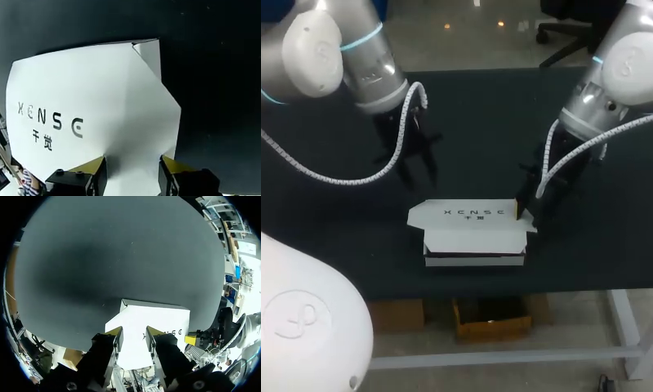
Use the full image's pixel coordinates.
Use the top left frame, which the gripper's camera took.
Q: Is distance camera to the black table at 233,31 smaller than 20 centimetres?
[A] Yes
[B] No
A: A
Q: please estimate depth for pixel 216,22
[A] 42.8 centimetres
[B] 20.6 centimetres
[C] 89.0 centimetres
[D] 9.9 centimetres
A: D
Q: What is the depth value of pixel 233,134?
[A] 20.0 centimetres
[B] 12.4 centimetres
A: B
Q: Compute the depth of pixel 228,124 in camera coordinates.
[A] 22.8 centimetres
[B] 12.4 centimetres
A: B
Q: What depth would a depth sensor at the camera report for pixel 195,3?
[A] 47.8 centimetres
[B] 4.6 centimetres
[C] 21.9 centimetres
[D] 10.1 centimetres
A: D
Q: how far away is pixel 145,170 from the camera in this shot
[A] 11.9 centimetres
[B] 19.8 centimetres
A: A
